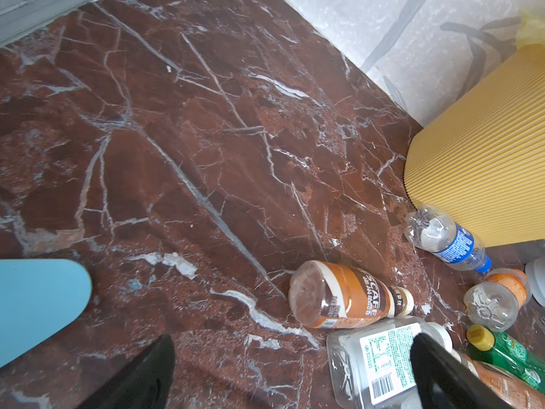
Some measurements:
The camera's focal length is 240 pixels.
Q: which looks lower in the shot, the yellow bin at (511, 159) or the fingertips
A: the fingertips
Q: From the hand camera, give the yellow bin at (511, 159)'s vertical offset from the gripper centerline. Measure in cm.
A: 1.0 cm up
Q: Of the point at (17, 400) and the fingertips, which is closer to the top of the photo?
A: the fingertips
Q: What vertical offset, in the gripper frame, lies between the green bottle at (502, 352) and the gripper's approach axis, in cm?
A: 24.1 cm down
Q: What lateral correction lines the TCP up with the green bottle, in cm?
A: 30.9 cm right
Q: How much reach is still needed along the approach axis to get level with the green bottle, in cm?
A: 16.3 cm
